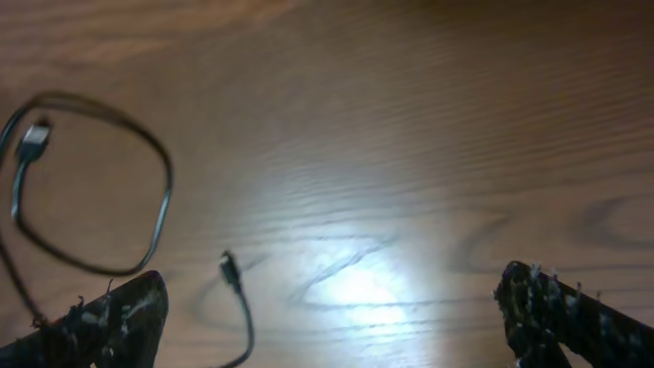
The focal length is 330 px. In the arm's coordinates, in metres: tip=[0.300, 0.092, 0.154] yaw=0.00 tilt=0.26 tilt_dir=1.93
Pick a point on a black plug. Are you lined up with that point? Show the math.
Black plug: at (33, 144)
Where the gripper would land: (345, 188)
Error right in the picture ≈ -0.257 m
Error up in the picture ≈ 0.032 m
Picture right, in the arm's axes = (cos(yaw), sin(yaw)) = (cos(0.00), sin(0.00)) = (1.000, 0.000)
Picture up, in the arm's axes = (-sin(yaw), cos(yaw)) = (0.000, 1.000)
Move = error right × picture right + error up × picture up = -0.257 × (1.000, 0.000) + 0.032 × (0.000, 1.000) = (-0.257, 0.032) m
Goal = tip + move = (0.300, 0.092) + (-0.257, 0.032) = (0.043, 0.124) m
Length of the move = √((-0.257)² + 0.032²) = 0.259 m
Lined up (within 0.02 m)? 0.259 ≥ 0.02, so no
